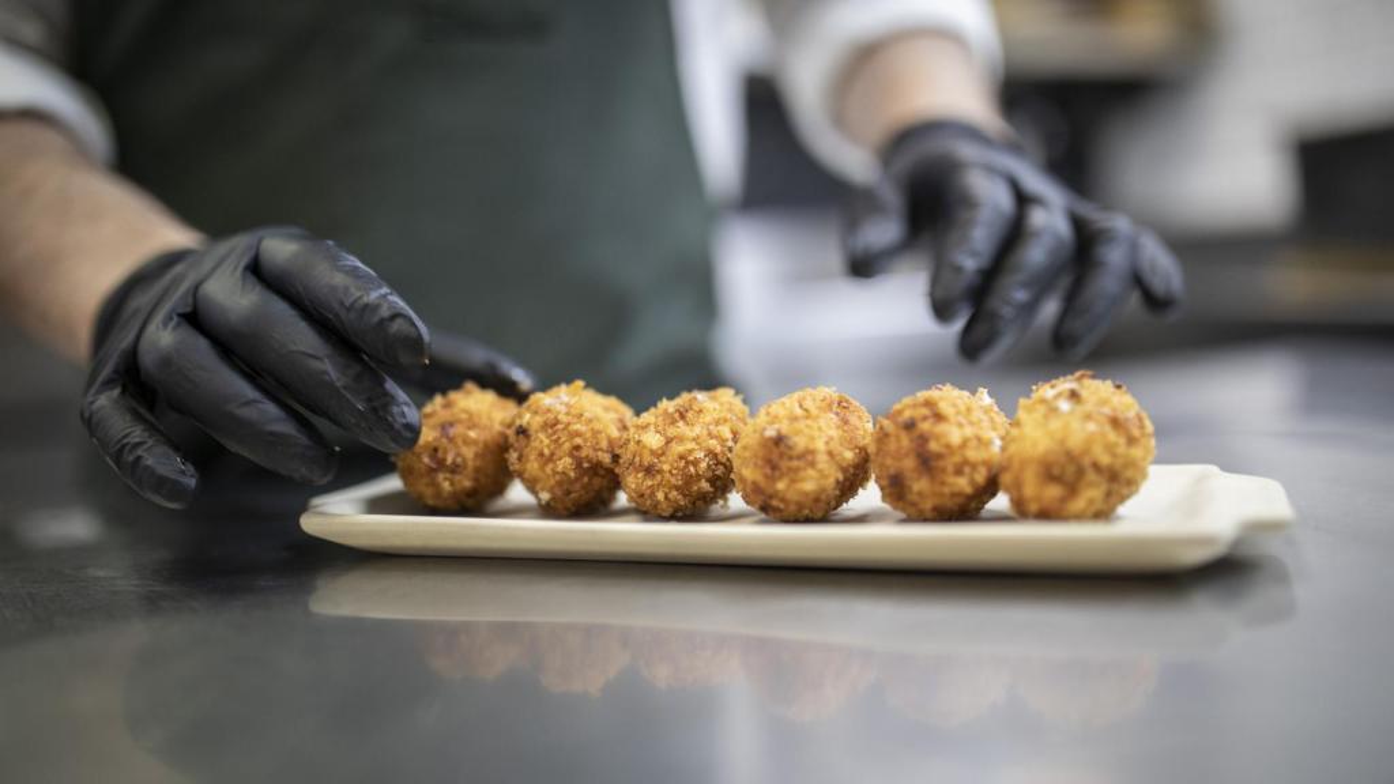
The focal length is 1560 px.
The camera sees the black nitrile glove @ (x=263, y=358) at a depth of 54.4 cm.
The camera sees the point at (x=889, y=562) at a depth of 46.9 cm.
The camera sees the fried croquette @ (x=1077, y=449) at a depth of 46.8 cm.
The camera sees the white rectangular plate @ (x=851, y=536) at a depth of 46.6 cm.
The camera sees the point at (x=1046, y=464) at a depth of 47.1 cm.
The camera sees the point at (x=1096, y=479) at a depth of 46.7 cm.
